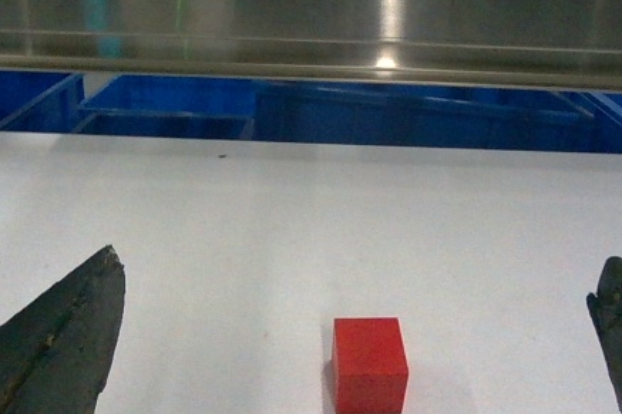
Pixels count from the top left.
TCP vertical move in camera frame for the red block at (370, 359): Down
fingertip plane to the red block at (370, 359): 115 millimeters
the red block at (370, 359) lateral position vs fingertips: Right 18 millimeters
